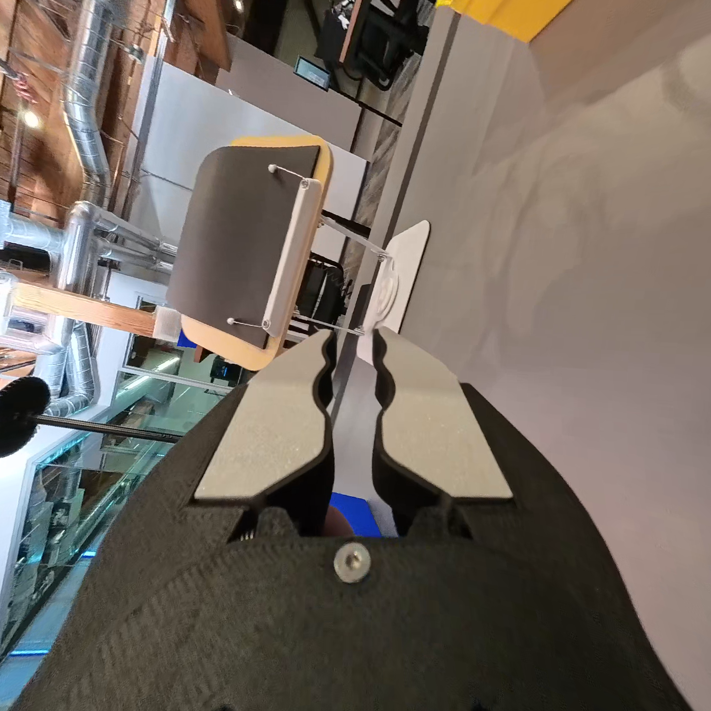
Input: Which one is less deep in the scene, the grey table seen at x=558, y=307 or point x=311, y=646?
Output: Going with point x=311, y=646.
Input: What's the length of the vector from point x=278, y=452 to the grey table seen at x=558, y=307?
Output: About 8.2 inches.
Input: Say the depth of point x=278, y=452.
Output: It's roughly 2.8 inches from the lens.
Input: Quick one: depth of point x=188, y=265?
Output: 21.3 inches from the camera.
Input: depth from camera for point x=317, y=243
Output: Roughly 180.9 inches from the viewpoint.
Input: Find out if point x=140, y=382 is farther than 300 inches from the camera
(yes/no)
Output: No.
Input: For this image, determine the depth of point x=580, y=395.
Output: I'd estimate 6.8 inches.
